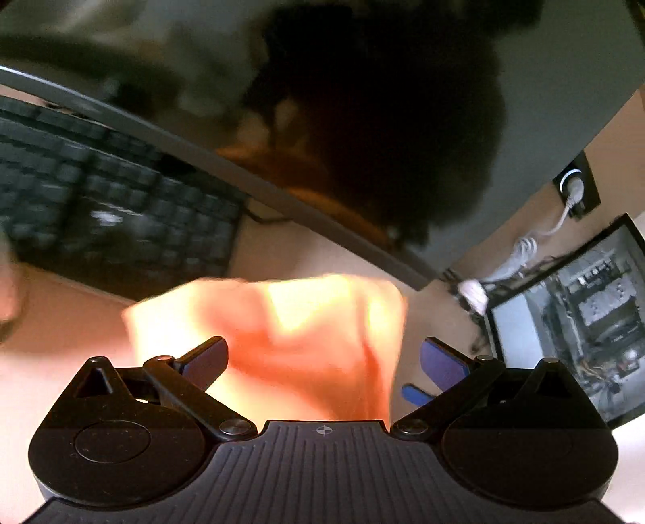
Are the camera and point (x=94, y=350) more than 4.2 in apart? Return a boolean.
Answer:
True
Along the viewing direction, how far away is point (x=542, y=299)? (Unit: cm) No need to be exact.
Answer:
Around 47 cm.
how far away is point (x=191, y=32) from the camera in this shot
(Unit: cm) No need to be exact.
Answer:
Around 12 cm.
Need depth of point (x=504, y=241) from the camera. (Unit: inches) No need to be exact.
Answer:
Around 22 in.
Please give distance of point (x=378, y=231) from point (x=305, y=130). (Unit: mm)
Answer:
Around 107 mm.
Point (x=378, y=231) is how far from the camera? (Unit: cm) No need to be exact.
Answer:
Around 25 cm.
